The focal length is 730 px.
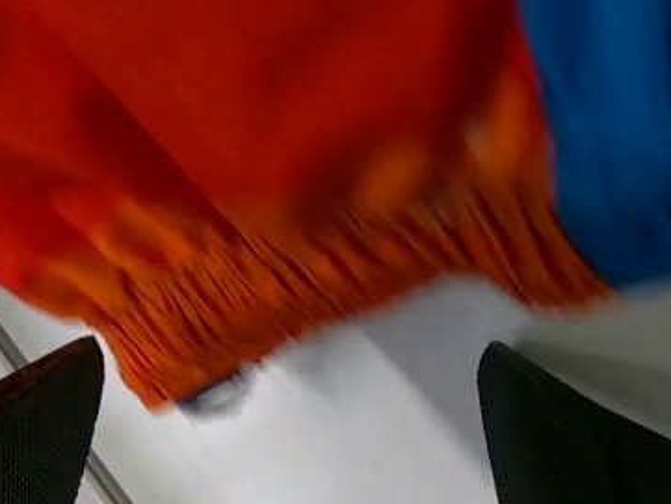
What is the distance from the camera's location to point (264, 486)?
0.259m

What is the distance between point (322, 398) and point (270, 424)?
37 millimetres

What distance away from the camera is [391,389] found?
0.184m

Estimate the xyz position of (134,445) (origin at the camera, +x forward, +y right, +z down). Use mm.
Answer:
(340, -95, 91)

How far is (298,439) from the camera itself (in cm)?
22.8

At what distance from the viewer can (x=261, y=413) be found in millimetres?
239

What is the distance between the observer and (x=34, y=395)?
112 mm

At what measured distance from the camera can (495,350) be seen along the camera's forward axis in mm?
138

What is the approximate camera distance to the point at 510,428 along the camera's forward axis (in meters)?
0.123

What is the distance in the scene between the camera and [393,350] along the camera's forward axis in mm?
177

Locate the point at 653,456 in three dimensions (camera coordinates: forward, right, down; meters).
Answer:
(0.087, 0.038, 0.024)

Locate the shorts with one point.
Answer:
[227, 43]

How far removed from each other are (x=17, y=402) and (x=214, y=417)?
16.4 cm

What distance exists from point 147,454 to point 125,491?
64 mm

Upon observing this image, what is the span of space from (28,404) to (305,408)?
116 mm
